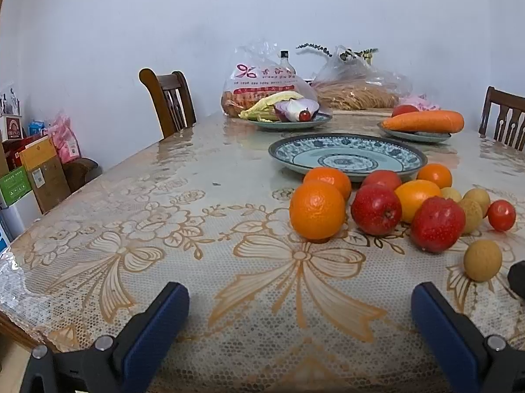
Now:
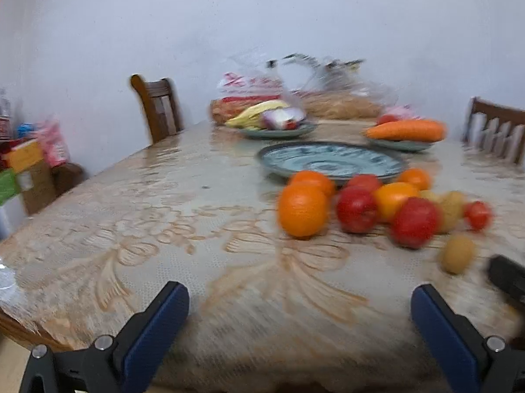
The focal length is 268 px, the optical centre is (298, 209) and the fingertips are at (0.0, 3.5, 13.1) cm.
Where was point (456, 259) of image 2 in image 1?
[479, 264]
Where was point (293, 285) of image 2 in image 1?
[305, 294]
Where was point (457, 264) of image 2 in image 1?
[480, 270]
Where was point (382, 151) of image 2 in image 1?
[399, 143]
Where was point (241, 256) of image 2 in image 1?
[250, 262]
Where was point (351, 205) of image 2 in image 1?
[368, 205]
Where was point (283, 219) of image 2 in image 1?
[296, 220]
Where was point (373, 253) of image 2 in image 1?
[391, 257]
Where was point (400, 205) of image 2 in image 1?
[420, 204]
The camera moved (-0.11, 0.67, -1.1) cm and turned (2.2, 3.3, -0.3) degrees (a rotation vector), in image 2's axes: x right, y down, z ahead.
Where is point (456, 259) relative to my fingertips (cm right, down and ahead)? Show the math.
In image 1: (479, 264)
Lens distortion: too large to triangulate
Depth by eye ≈ 12.8 cm
Right of the camera ≈ 8.8 cm
Down from the camera ≈ 2.7 cm
From the fingertips = (right, down, depth) - fingertips = (8.8, 2.7, 12.8) - (0.0, 3.5, 13.1) = (8.8, -0.8, -0.3) cm
Is that point where the fingertips would close? no
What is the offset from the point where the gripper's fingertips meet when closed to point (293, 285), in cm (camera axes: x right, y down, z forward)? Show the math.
In image 1: (305, 294)
Lens distortion: small
Without the rotation = (305, 294) rotated by (-2.2, -3.3, 0.3) degrees = (289, 305)
Disparity in y = 305 - 285 = 20 px
Pixels from centre = 305 - 209 = 96 px
Depth = (focal length × move down - pixels from centre × move ahead) / disparity = (268 × 0.67 - 96 × (-1.1)) / 20 = (179.56 - (-105.6)) / 20 = 285.16 / 20 = 14.3 cm
Right of the camera = (x - centre x) × depth / focal length = (293 - 298) × 14.3 / 268 = -0.3 cm
Down from the camera = (y - centre y) × depth / focal length = (285 - 209) × 14.3 / 268 = 4.1 cm
From the fingertips = (right, down, depth) - fingertips = (-0.3, 4.1, 14.3) - (0.0, 3.5, 13.1) = (-0.3, 0.6, 1.2) cm
Is that point where the fingertips would close? maybe
